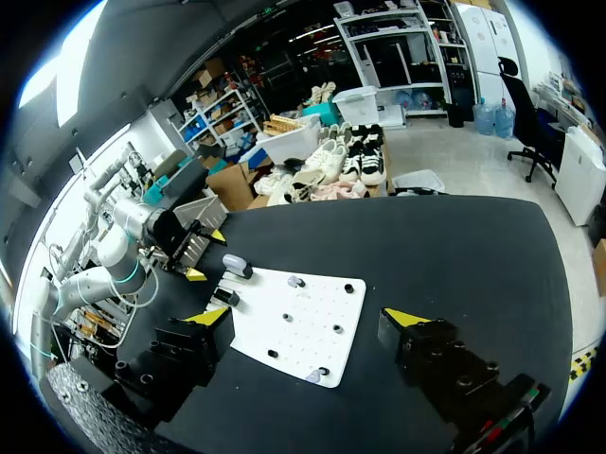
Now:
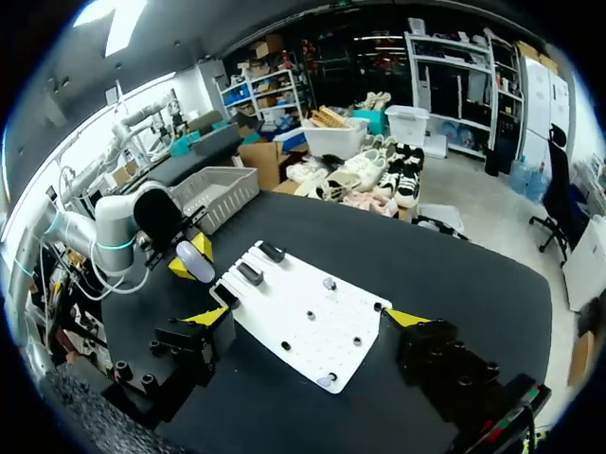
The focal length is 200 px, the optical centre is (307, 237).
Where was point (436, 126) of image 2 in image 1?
[390, 98]
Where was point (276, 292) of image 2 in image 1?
[253, 307]
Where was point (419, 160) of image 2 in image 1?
[378, 135]
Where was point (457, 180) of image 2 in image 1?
[426, 143]
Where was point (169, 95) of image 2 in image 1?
[127, 148]
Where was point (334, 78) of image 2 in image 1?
[280, 85]
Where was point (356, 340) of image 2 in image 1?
[336, 328]
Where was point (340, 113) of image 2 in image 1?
[292, 117]
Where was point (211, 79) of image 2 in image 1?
[166, 121]
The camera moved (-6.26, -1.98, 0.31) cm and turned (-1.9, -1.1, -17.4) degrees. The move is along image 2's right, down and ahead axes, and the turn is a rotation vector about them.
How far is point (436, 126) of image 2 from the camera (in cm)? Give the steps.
In image 1: (390, 98)
Lens distortion: too large to triangulate
Depth by eye ≈ 215.2 cm
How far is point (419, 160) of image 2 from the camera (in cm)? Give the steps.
In image 1: (378, 135)
Lens distortion: too large to triangulate
Depth by eye ≈ 93.4 cm
